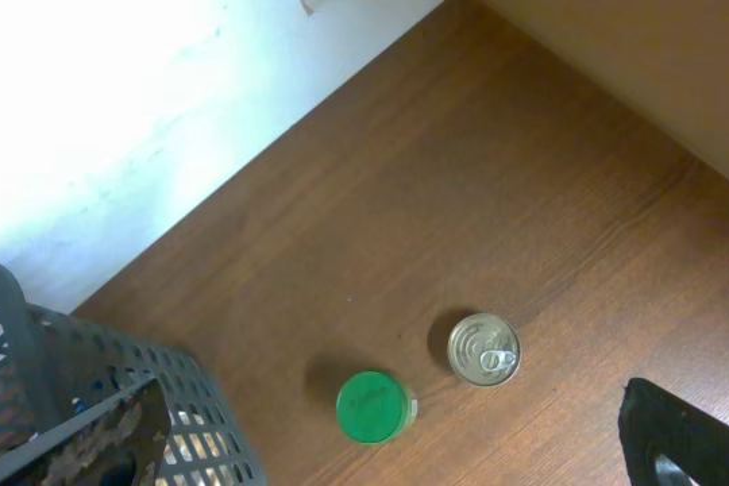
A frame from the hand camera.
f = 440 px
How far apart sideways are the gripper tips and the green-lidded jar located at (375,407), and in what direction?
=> 2.2 centimetres to the left
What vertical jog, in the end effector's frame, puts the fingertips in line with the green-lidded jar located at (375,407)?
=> 24.2 centimetres down
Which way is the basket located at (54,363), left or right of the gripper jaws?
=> left
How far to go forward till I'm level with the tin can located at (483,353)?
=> approximately 29.5 centimetres
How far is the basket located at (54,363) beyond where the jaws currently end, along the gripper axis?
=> approximately 16.0 centimetres
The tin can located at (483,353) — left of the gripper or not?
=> nope
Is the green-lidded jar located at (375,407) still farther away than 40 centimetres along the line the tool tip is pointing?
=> nope
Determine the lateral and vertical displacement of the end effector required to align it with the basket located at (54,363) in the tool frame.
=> 23.4 centimetres to the left, then 12.7 centimetres down
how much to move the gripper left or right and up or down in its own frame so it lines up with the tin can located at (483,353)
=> 8.8 centimetres to the right, then 22.4 centimetres down
